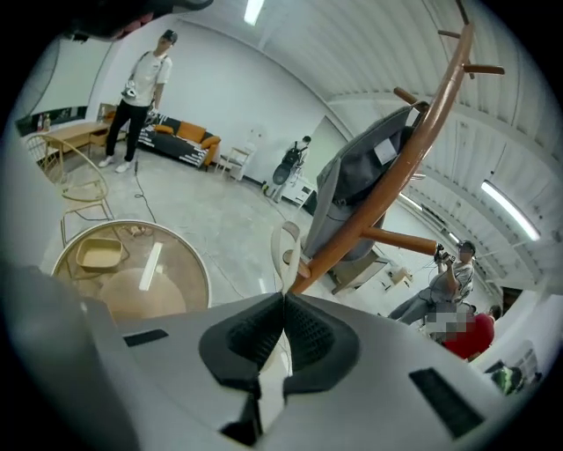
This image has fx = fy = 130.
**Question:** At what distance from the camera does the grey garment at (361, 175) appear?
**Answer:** That's 0.16 meters.

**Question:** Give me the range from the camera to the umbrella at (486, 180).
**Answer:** The camera can't see the umbrella from here.

